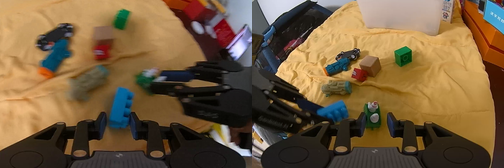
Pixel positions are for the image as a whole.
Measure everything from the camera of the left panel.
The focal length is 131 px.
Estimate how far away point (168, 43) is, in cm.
25.4
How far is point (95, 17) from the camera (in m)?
0.216
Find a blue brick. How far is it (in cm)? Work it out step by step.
Position in the image: (120, 108)
Endpoints: (117, 128), (124, 87)
Span in the image = sqrt((124 - 117)^2 + (128 - 87)^2) = 42 px
Physical span: about 4.4 cm
Distance = focal length * physical span / span in the image = 131 * 4.4 / 42 = 13.7 cm
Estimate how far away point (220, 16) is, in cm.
37.7
